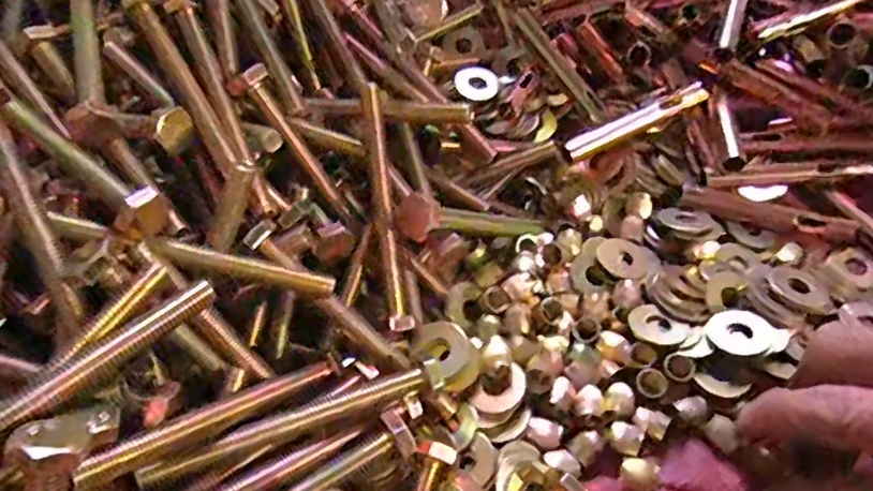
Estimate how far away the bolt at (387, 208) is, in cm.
26.9
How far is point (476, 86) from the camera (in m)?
0.352
